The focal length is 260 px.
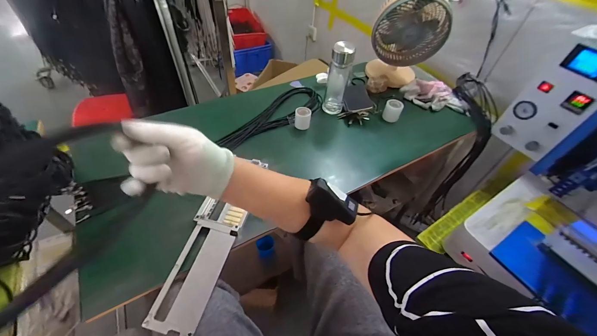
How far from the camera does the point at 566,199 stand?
0.708 meters

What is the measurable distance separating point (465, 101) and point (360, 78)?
0.380 meters

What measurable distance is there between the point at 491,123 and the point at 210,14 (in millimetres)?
1186

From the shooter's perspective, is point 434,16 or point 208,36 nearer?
point 434,16

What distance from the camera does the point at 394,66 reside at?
972 mm

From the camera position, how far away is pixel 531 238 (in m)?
0.633

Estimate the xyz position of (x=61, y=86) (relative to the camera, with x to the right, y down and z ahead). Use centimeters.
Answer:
(-191.3, -65.6, 208.2)

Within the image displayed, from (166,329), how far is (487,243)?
0.736 meters

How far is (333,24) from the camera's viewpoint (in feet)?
5.347

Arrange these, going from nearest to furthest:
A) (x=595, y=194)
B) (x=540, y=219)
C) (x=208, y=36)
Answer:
1. (x=540, y=219)
2. (x=595, y=194)
3. (x=208, y=36)

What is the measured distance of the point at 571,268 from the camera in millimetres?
583

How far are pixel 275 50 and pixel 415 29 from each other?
1.676 metres

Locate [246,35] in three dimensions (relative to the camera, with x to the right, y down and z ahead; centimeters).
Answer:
(-44.3, -112.8, 220.0)

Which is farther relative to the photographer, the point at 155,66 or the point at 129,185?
the point at 155,66

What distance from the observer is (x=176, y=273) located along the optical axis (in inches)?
19.14

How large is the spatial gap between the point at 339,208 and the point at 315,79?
0.697m

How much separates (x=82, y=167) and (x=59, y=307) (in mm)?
414

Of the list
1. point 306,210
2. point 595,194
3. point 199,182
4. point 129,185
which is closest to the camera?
point 129,185

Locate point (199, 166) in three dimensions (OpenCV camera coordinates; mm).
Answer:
(-116, -2, 301)

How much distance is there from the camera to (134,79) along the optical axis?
1.049 meters

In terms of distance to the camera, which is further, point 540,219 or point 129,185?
point 540,219

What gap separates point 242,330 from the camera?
489mm

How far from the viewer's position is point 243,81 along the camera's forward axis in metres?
1.945
